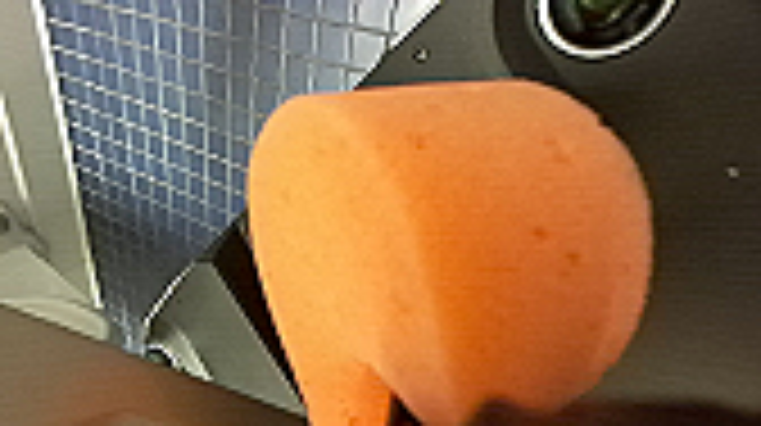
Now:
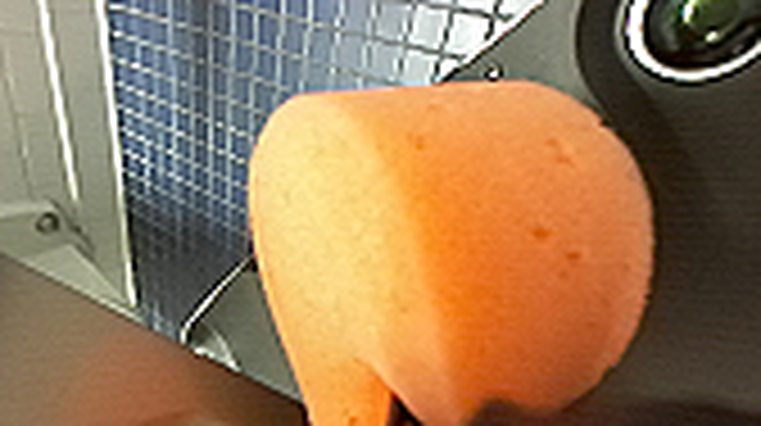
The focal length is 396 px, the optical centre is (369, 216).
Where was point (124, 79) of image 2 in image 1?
[68, 69]
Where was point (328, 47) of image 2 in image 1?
[277, 31]
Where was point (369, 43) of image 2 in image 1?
[315, 24]
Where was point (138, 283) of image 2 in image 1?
[101, 280]
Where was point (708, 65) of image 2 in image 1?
[609, 43]
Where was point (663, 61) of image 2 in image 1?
[568, 38]
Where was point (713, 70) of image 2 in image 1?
[613, 48]
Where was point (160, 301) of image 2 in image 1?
[127, 298]
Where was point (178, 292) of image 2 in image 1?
[144, 287]
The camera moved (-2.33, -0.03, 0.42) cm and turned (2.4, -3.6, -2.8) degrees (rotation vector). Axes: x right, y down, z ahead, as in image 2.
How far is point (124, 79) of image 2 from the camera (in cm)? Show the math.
Match in image 1: (68, 69)
Lens distortion: small
With the camera's turn undone = (68, 69) rotated by (-2.4, 3.6, 2.8) degrees = (116, 80)
Parallax in x = 116 − 124 = -8 px, too small to triangulate
Depth ≈ 85.4 cm
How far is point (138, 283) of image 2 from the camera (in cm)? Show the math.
Match in image 1: (101, 280)
Lens distortion: small
With the camera's turn undone = (101, 280) rotated by (-2.4, 3.6, 2.8) degrees = (131, 282)
Parallax in x = 131 − 138 = -7 px, too small to triangulate
Depth ≈ 113.5 cm
